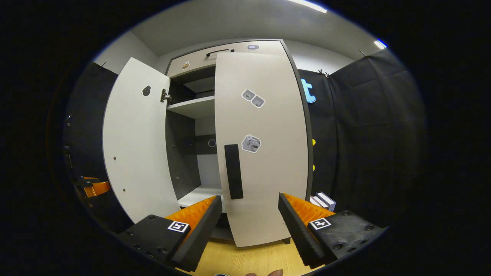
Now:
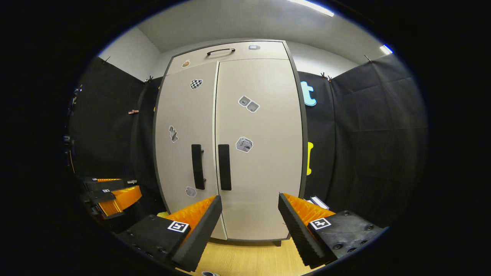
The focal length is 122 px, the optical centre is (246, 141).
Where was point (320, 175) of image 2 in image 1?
[325, 170]
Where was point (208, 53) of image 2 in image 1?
[208, 54]
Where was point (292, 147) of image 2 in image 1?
[298, 143]
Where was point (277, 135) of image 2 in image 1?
[282, 132]
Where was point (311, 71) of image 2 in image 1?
[309, 68]
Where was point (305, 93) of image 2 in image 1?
[305, 90]
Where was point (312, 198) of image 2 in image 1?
[318, 194]
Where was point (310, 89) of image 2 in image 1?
[309, 86]
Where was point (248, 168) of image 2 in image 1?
[256, 167]
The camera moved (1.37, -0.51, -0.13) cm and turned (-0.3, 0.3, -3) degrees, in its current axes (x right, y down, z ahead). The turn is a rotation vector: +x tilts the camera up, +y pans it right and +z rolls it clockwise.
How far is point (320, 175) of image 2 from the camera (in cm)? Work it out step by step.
Same point in image 1: (325, 170)
Lens distortion: too large to triangulate
Depth by eye ≈ 86.6 cm
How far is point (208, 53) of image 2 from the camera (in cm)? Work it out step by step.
Same point in image 1: (208, 54)
Lens distortion: too large to triangulate
Depth by eye ≈ 35.2 cm
